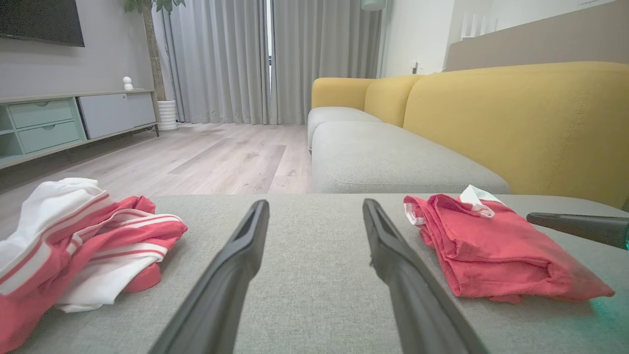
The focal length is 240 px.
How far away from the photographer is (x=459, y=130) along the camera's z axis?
100.8 centimetres

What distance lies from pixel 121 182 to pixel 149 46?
206.4cm

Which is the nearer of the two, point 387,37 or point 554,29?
point 554,29

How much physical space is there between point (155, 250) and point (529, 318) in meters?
0.376

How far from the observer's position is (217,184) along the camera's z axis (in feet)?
4.736

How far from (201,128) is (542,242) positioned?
3.484 metres

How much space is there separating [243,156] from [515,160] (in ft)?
5.817

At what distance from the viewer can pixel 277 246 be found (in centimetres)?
30.2

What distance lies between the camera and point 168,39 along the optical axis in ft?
10.365

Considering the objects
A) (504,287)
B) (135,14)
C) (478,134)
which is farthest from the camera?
(135,14)

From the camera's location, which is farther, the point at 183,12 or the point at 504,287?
the point at 183,12

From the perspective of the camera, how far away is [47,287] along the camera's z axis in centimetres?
18.6

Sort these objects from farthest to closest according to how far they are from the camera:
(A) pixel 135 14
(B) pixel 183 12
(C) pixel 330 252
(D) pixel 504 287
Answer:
1. (B) pixel 183 12
2. (A) pixel 135 14
3. (C) pixel 330 252
4. (D) pixel 504 287

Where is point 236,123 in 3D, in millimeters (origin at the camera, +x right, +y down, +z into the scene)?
(-1157, -951, 3565)

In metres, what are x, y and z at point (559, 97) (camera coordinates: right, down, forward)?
(0.639, -0.236, 0.594)

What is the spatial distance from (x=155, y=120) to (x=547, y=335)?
3172 mm

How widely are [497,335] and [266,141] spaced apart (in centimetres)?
247.9

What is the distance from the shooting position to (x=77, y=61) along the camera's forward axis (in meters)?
1.948

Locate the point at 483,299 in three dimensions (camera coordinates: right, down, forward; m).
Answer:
(0.167, 0.110, 0.231)

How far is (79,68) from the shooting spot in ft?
6.474

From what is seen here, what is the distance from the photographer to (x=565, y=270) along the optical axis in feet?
0.684

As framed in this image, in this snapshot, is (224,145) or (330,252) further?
(224,145)

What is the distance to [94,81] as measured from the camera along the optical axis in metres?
2.122
